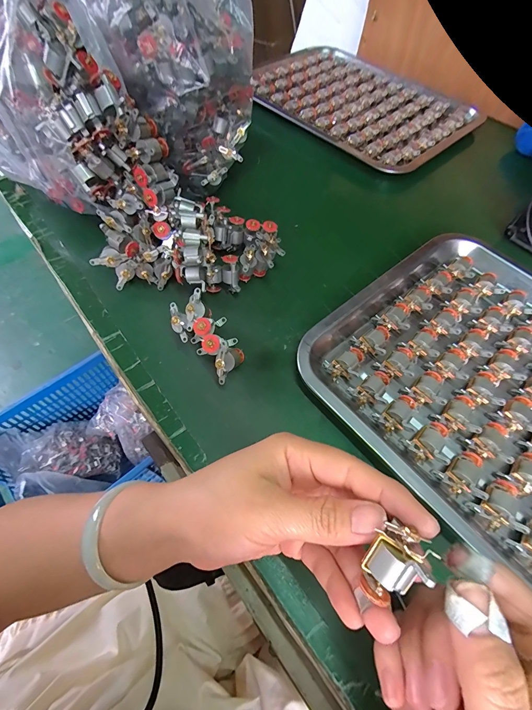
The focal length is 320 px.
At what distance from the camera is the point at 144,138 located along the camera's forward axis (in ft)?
0.888

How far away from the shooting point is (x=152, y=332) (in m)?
0.292

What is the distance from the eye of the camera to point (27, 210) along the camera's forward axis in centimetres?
38.0

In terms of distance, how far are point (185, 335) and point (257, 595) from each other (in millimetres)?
201

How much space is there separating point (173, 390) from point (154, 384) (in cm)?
1.7

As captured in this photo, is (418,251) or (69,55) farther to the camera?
(418,251)

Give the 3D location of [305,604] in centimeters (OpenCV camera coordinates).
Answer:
(2.4, 15.1, 19.7)

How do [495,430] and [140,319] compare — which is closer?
[495,430]

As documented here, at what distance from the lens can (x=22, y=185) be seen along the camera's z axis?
15.32 inches

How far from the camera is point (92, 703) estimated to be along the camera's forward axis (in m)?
0.267

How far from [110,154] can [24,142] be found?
102mm

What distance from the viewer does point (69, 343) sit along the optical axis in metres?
1.225

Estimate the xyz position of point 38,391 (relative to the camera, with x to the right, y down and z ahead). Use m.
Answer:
(-0.576, 0.092, 0.822)

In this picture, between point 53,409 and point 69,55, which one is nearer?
point 69,55

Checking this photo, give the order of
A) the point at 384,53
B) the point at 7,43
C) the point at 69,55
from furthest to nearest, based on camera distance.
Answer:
the point at 384,53 > the point at 7,43 > the point at 69,55

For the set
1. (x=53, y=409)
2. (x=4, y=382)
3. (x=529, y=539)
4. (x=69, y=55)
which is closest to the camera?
(x=529, y=539)

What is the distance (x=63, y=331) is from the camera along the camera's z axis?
1.248 m

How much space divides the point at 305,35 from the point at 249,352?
852 millimetres

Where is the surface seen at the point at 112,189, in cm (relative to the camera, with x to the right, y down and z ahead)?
(-14.1, -15.1, 29.7)

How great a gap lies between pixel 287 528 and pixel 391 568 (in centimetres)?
4.5

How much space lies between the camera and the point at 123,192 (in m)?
0.294

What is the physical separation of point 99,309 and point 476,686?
33.7 centimetres

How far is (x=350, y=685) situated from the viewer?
0.178 m
